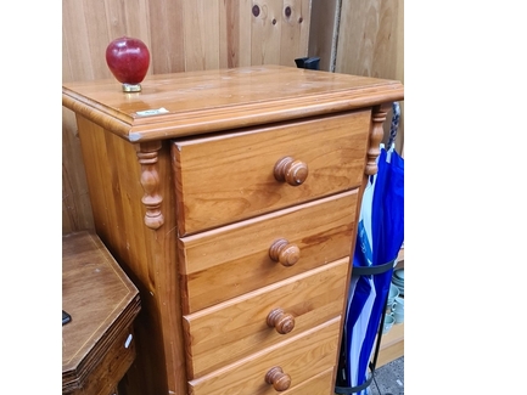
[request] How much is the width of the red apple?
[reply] 7.7 centimeters.
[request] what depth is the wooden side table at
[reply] 111.8 centimeters.
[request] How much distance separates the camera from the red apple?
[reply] 113.7 centimeters.
